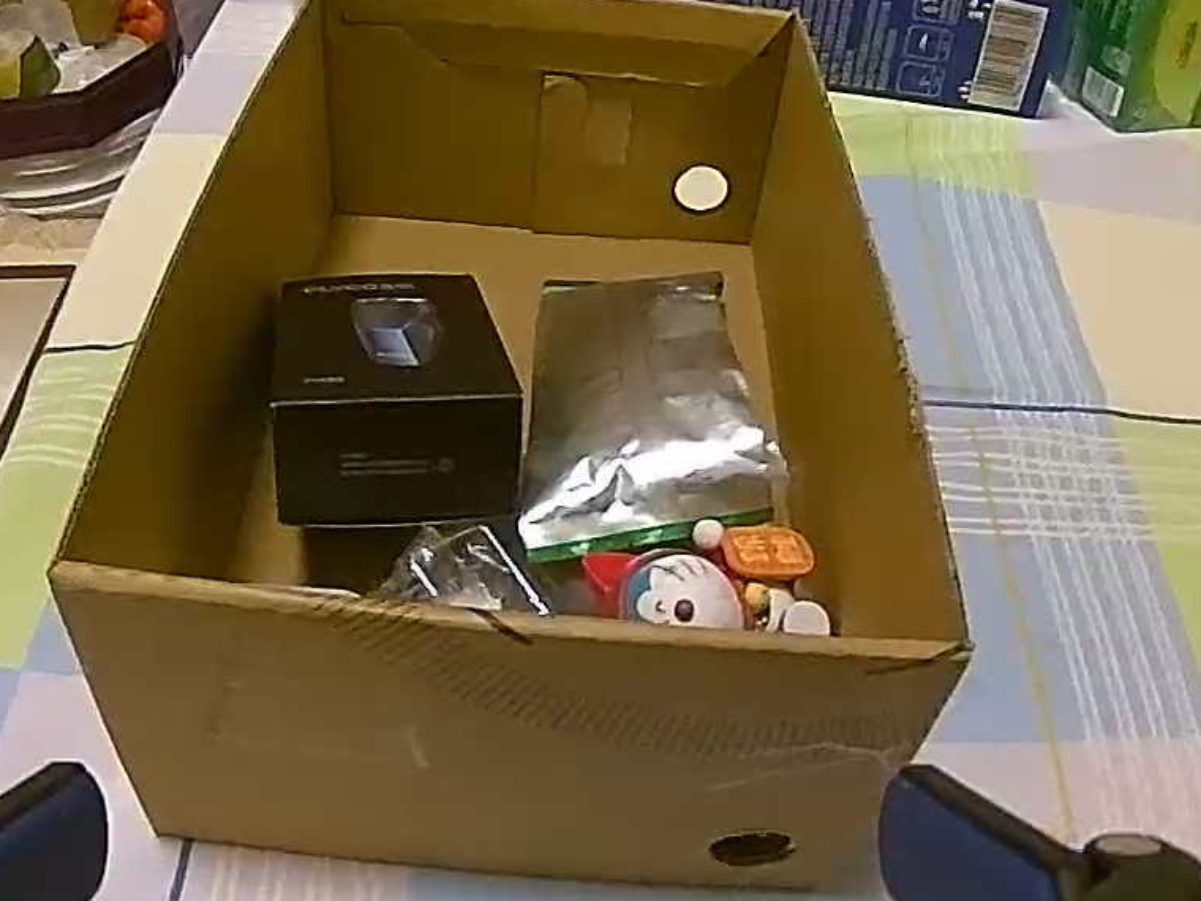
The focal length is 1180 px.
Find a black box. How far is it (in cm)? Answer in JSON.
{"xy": [394, 395], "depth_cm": 36.5}
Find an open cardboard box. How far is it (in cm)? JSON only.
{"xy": [527, 738], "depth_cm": 28.4}
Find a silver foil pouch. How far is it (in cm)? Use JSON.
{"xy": [653, 414], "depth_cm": 39.1}
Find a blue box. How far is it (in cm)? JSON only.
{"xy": [904, 26], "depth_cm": 63.5}
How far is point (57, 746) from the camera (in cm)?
36.7
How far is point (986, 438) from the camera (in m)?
0.485
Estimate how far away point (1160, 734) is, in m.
0.381
